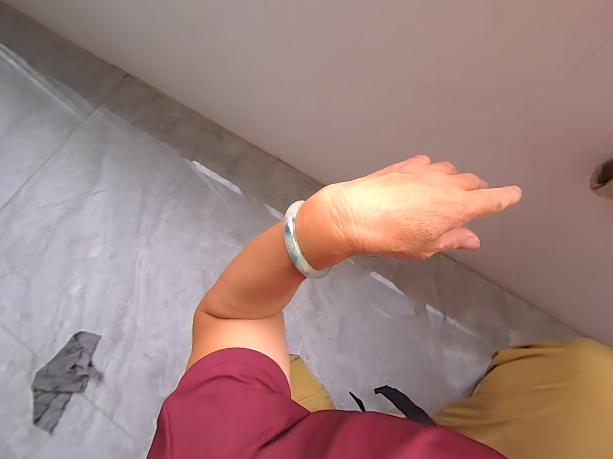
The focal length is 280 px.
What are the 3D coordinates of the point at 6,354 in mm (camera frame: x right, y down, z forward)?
(-745, 311, 689)

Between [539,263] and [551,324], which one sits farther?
[539,263]

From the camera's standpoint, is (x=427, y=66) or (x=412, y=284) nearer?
(x=412, y=284)

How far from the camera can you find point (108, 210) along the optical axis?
2.434ft

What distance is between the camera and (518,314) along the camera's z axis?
0.690 metres

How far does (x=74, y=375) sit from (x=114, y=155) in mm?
603

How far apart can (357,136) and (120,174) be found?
71.1cm

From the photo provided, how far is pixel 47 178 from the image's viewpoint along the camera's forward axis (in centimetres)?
78.6

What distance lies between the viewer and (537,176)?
0.867 metres

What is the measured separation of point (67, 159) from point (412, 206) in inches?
39.13

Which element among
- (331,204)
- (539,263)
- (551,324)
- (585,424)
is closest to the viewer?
(331,204)

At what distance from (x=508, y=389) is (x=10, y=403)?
3.503 ft

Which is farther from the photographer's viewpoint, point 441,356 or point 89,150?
point 89,150

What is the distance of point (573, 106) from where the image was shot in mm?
755

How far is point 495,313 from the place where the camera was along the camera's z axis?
2.280 feet

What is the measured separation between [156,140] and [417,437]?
0.936m

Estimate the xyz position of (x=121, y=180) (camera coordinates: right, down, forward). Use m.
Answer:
(-0.542, -0.145, 0.811)

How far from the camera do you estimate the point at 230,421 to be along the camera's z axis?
209 millimetres

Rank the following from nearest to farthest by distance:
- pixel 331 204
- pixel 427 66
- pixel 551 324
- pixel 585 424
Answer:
pixel 331 204 → pixel 585 424 → pixel 551 324 → pixel 427 66

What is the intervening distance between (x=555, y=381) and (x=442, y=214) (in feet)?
1.004

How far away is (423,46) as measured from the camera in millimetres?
747

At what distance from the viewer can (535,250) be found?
3.008ft

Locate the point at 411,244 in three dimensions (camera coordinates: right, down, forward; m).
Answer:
(0.075, 0.010, 0.198)
